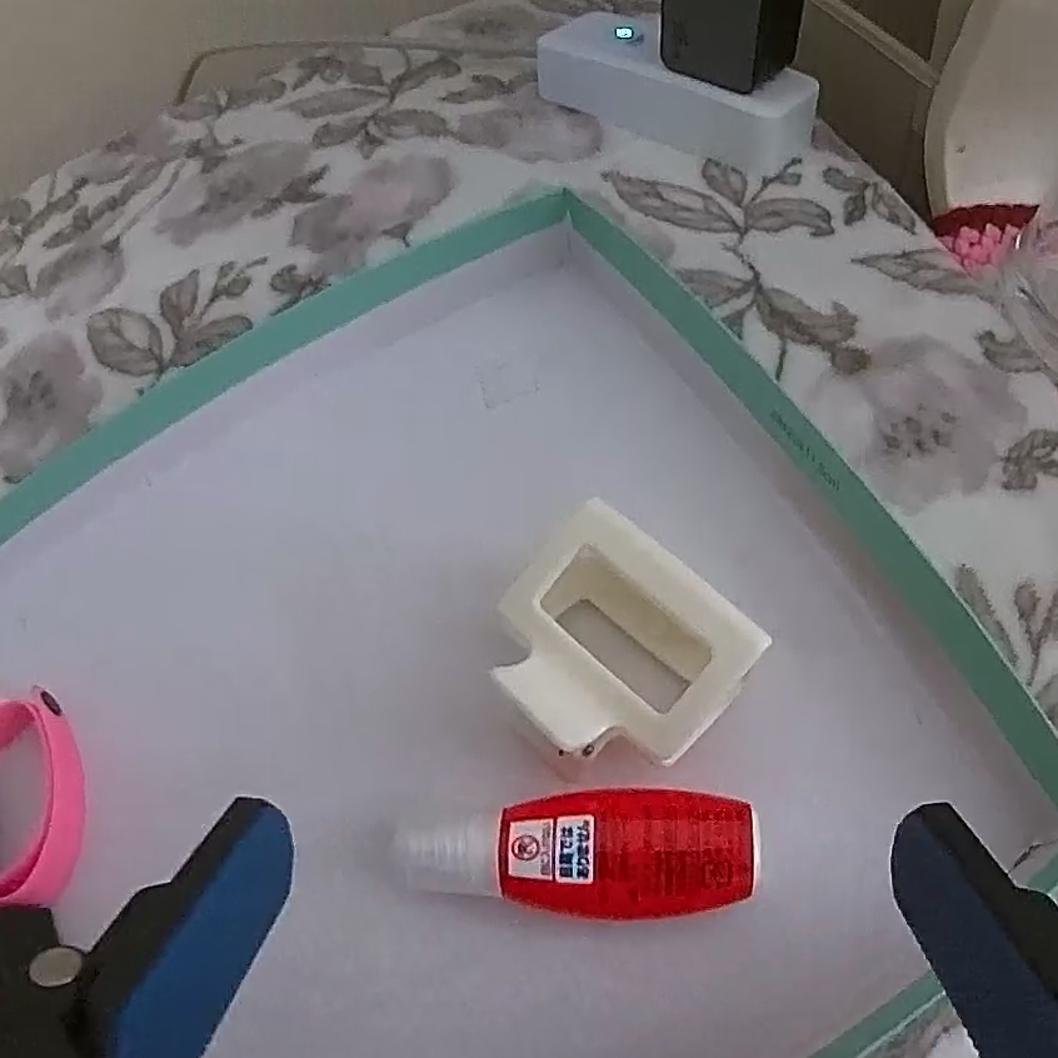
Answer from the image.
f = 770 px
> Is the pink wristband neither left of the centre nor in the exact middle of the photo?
no
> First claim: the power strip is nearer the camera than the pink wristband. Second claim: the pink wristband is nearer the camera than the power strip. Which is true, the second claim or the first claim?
the second claim
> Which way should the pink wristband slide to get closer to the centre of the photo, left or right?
right
